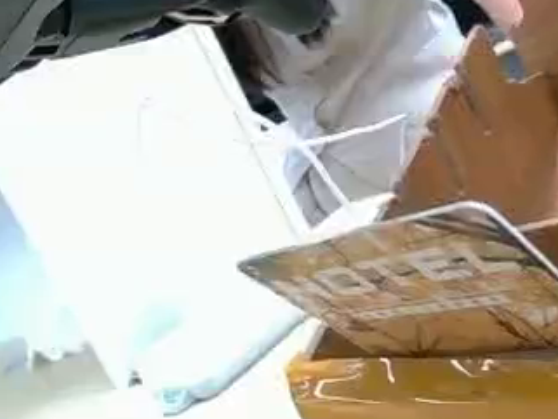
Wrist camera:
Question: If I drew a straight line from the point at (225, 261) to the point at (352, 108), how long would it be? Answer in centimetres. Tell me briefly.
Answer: About 47.0 centimetres apart.

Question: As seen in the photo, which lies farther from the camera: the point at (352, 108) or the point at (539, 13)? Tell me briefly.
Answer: The point at (352, 108).

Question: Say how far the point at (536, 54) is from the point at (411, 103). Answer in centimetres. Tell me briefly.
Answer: Approximately 73.3 centimetres.

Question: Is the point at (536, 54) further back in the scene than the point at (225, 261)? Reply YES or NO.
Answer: NO

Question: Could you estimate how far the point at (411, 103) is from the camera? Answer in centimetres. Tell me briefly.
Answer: Roughly 94.8 centimetres from the viewpoint.

